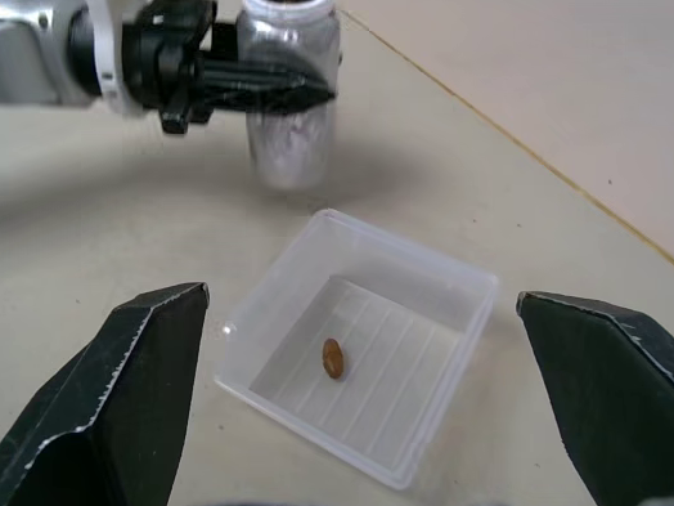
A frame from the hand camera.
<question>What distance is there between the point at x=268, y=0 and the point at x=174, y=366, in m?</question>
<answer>0.236</answer>
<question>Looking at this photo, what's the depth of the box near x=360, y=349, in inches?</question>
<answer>10.7</answer>
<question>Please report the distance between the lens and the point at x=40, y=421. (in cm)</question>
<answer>5.8</answer>
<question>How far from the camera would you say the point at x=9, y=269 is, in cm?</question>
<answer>29.2</answer>
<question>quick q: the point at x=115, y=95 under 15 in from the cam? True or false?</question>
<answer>true</answer>
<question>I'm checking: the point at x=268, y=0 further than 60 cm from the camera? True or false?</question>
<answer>false</answer>
